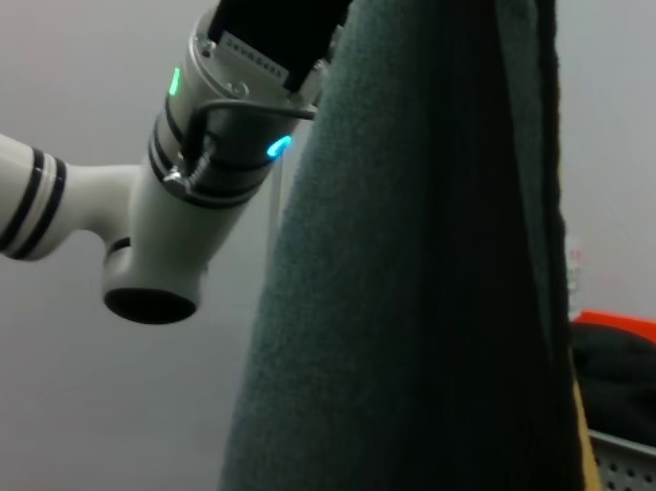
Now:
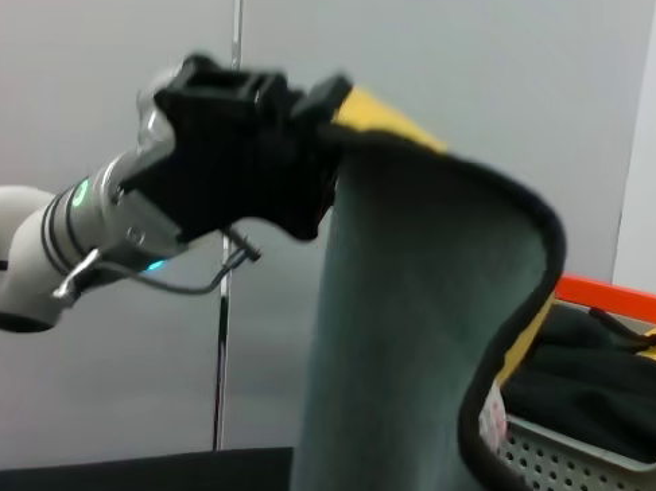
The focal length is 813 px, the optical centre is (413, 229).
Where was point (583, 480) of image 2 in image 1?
[645, 488]
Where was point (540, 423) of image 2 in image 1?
[595, 427]
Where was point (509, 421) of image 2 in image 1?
hidden
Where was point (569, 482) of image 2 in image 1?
out of view
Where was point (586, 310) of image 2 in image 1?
hidden
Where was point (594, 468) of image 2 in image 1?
out of view
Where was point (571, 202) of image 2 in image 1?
[618, 244]
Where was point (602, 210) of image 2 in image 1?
[651, 253]
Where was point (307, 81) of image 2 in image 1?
hidden
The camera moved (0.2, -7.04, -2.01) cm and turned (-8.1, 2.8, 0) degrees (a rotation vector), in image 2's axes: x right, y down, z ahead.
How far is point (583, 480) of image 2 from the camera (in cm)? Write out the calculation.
Same point in image 1: (645, 488)
Lens distortion: small
Without the rotation = (645, 488) rotated by (8.1, -2.8, 0) degrees = (596, 364)
Parallax in y = 364 - 480 = -116 px
Pixels from centre = 364 - 229 = 135 px
Depth = (focal length * move down - pixels from centre * move ahead) / parallax = (813 * (-7.04) - 135 * (-2.01)) / (-116) = (-5723.52 - (-271.35)) / (-116) = -5452.17 / (-116) = 47.0 cm
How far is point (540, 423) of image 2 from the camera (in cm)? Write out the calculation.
Same point in image 1: (595, 427)
Lens distortion: small
Without the rotation = (595, 427) rotated by (8.1, -2.8, 0) degrees = (550, 307)
Parallax in y = 307 - 423 = -116 px
Pixels from centre = 307 - 229 = 78 px
Depth = (focal length * move down - pixels from centre * move ahead) / parallax = (813 * (-7.04) - 78 * (-2.01)) / (-116) = (-5723.52 - (-156.78)) / (-116) = -5566.74 / (-116) = 48.0 cm
